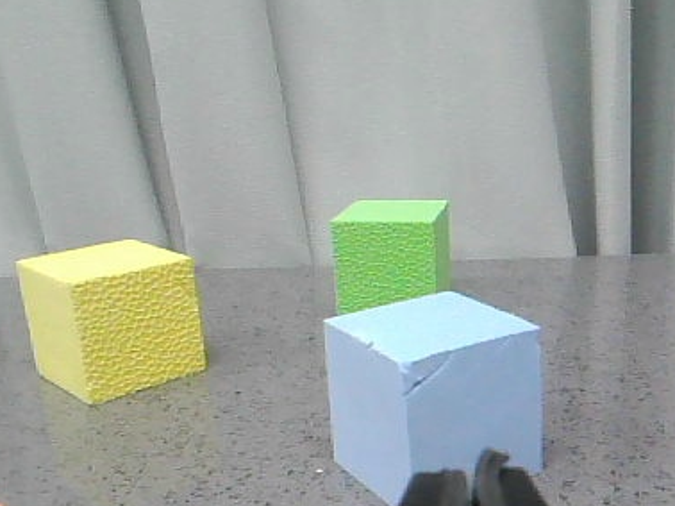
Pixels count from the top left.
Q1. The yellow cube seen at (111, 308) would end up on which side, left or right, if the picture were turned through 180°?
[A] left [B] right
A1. B

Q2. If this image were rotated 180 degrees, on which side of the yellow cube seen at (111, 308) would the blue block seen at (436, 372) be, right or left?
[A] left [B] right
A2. A

